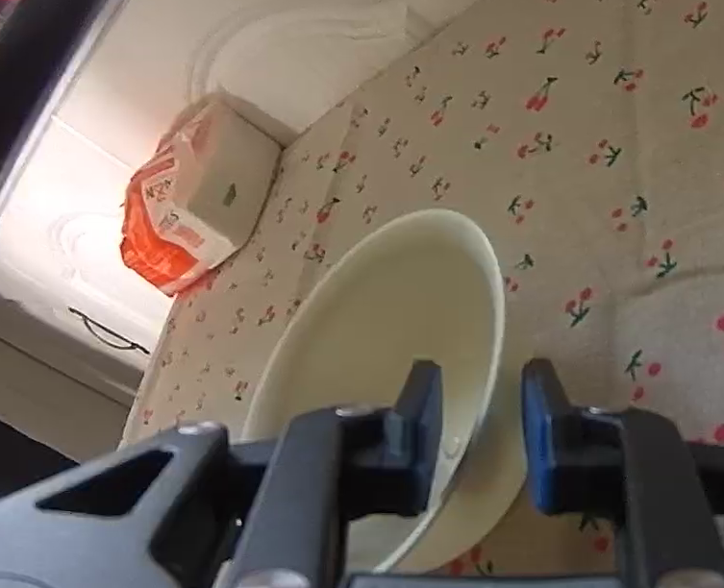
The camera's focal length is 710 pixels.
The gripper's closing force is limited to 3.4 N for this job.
- Estimate depth: the bowl at (385,335). No need to be exact.
- ~19 centimetres
- What's the camera's distance to the point at (245,124)? No need to be exact.
- ~44 centimetres
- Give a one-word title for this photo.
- Grasping
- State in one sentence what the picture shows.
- A robotic gripper is positioned around the rim of a pale bowl on a cherry-patterned cloth, with a plastic-wrapped package behind it.
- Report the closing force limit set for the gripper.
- The closing force limit is 3.4 N.
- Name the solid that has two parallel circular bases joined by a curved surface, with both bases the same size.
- A cylinder
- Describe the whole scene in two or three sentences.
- A dark two-fingered gripper reaches toward a pale, cream-coloured bowl, with the bowl's rim between its fingers. The bowl rests on a beige cloth printed with small red cherries and green leaves. A white and orange-red plastic-wrapped package sits further back, near white panelled furniture.
- Relative to the point at (657,256), how far back does the point at (337,374) sit? No need to be exact.
- ~3 centimetres
